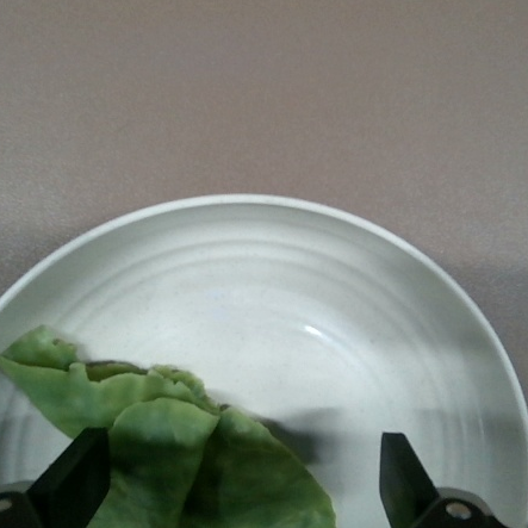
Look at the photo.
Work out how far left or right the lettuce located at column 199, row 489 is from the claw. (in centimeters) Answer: left by 1.5 cm
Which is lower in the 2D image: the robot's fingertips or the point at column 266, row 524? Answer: the point at column 266, row 524
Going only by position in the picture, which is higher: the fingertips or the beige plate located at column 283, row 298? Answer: the beige plate located at column 283, row 298
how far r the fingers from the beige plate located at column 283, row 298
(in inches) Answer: 2.2 in
